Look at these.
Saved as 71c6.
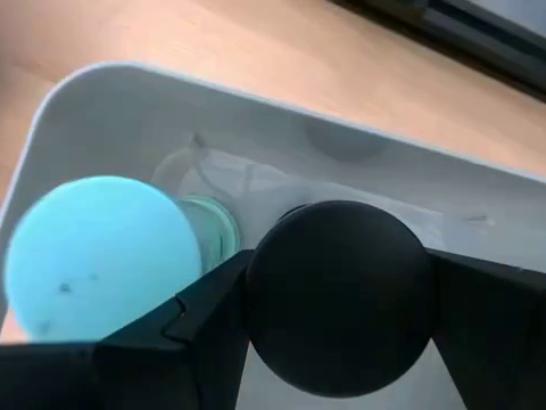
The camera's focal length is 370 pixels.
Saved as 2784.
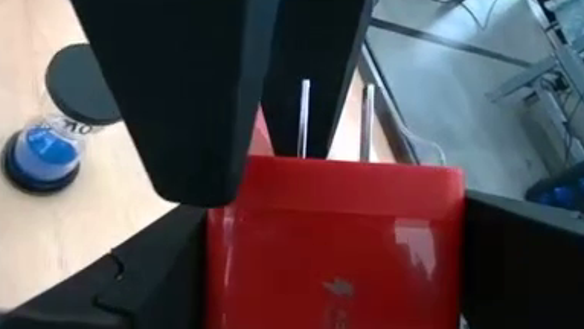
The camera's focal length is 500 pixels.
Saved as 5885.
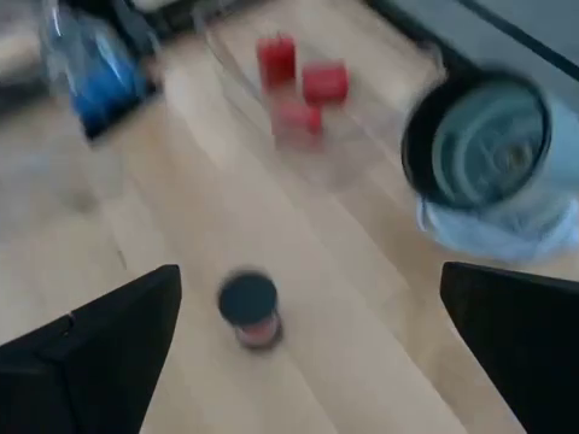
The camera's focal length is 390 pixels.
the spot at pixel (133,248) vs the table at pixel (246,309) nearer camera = the table at pixel (246,309)
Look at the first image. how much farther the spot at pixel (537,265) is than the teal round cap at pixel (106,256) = 68 mm
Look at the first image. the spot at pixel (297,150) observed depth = 166 mm
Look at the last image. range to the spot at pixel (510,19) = 1777 mm
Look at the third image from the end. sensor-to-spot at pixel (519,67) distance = 174 mm
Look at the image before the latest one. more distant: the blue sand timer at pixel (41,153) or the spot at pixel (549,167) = the spot at pixel (549,167)
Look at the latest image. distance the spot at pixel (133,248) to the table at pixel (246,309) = 200 mm
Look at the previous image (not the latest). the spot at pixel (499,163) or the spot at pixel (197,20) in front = the spot at pixel (197,20)
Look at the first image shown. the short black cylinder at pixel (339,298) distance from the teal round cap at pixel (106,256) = 53 mm
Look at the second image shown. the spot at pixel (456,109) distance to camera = 2834 mm
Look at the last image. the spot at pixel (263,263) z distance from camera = 418 mm
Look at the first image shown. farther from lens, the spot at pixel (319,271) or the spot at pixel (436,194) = the spot at pixel (436,194)
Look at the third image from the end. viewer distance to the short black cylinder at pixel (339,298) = 85 mm
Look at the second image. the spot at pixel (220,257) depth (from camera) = 85 mm
